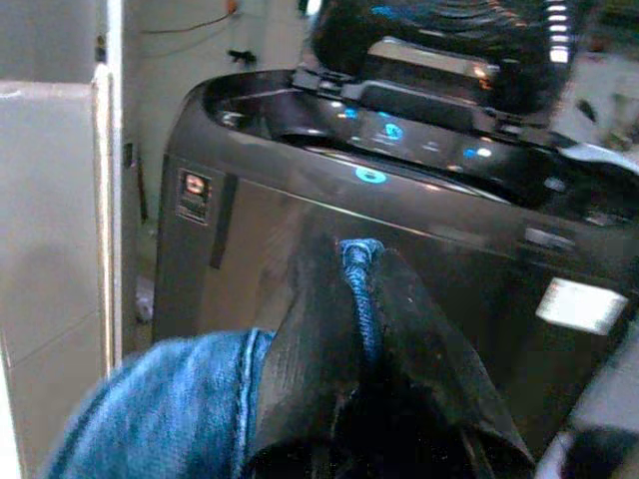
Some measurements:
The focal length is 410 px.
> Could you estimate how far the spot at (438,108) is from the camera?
The depth is 24.5in.
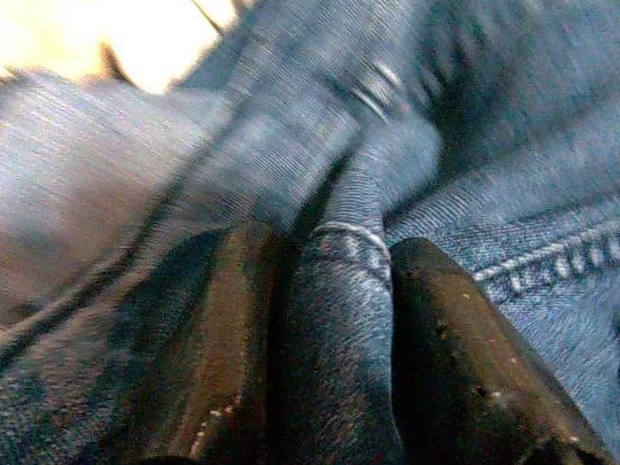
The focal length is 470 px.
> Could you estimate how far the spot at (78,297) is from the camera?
The depth is 3.8in.
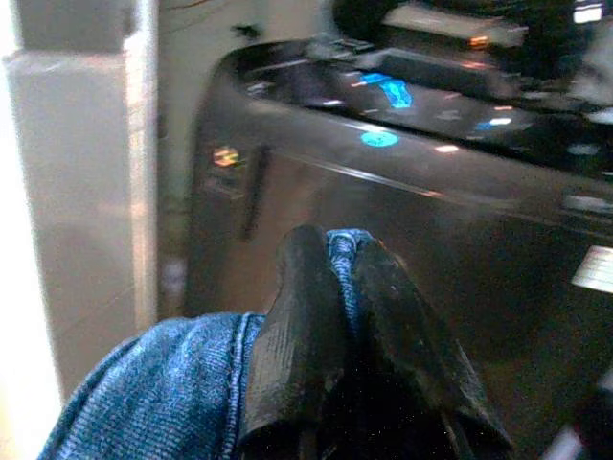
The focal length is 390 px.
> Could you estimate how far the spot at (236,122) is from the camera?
The depth is 16.0in.
